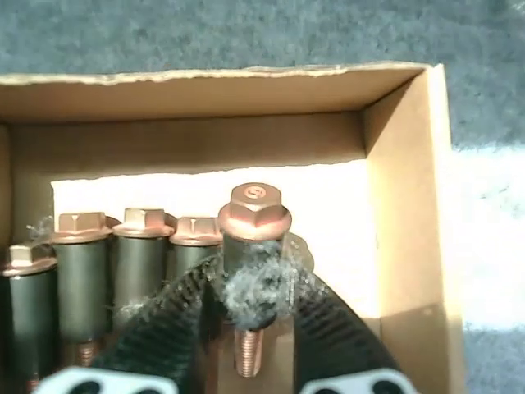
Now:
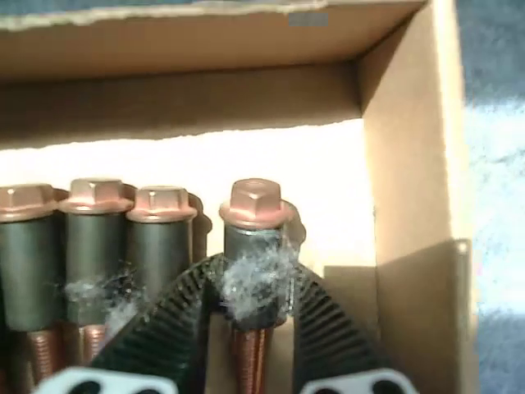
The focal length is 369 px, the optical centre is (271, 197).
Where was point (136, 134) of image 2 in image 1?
[175, 169]
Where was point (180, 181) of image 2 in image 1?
[211, 210]
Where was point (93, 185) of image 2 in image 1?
[143, 213]
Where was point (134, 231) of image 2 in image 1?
[176, 253]
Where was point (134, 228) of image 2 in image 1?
[175, 251]
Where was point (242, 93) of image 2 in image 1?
[265, 137]
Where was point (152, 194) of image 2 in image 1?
[193, 221]
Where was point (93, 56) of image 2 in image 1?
[151, 108]
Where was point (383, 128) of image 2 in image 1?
[385, 168]
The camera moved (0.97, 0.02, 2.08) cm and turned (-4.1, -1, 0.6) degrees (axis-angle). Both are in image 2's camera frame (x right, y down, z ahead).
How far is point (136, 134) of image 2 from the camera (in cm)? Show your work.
Match in image 1: (175, 169)
Lens distortion: small
Without the rotation = (175, 169) rotated by (4.1, 1, -0.6) degrees = (181, 143)
Shift in x = 181 − 136 = 45 px
Pixels from centre = 181 − 271 = -90 px
Depth = (focal length × move right − pixels from centre × move ahead) ÷ shift = (369 × 0.97 − (-90) × 2.08) ÷ 45 = (357.93 − (-187.2)) ÷ 45 = 545.13 ÷ 45 = 12.1 cm
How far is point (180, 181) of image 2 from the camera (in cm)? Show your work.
Match in image 1: (211, 210)
Lens distortion: small
Without the rotation = (211, 210) rotated by (4.1, 1, -0.6) degrees = (218, 184)
Shift in x = 218 − 180 = 38 px
Pixels from centre = 218 − 271 = -53 px
Depth = (focal length × move right − pixels from centre × move ahead) ÷ shift = (369 × 0.97 − (-53) × 2.08) ÷ 38 = (357.93 − (-110.24)) ÷ 38 = 468.17 ÷ 38 = 12.3 cm
